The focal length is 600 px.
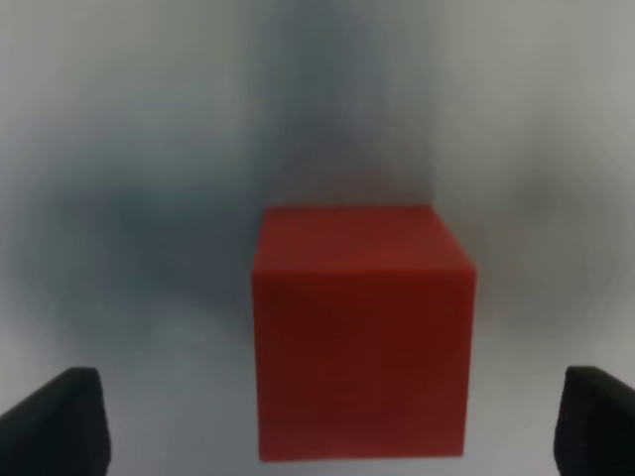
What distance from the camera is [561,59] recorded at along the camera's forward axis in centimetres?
13.5

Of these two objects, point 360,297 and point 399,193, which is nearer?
point 360,297

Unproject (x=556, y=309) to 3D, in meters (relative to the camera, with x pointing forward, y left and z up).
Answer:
(0.153, -0.060, -0.019)

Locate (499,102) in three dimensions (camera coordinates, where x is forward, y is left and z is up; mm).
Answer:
(137, -41, 30)

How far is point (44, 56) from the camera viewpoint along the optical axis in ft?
0.440

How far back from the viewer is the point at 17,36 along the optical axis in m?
0.133

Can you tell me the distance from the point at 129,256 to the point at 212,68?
50 mm

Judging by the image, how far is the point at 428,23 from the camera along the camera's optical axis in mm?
132

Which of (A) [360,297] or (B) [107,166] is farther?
(B) [107,166]

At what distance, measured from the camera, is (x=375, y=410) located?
0.388 ft

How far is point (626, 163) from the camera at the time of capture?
5.58 inches

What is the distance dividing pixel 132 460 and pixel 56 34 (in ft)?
0.364

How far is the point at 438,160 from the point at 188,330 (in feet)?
0.248

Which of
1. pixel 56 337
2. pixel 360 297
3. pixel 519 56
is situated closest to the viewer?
pixel 360 297

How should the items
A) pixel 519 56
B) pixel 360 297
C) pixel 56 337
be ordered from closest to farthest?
pixel 360 297, pixel 519 56, pixel 56 337

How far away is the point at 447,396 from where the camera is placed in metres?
0.117

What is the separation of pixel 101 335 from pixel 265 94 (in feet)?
0.244

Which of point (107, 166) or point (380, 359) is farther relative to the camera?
point (107, 166)

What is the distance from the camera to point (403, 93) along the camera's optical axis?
0.137m

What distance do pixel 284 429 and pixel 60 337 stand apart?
70mm

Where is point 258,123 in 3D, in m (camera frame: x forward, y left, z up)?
(0.139, 0.013, 0.026)

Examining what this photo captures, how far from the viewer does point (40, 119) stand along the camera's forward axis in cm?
13.8
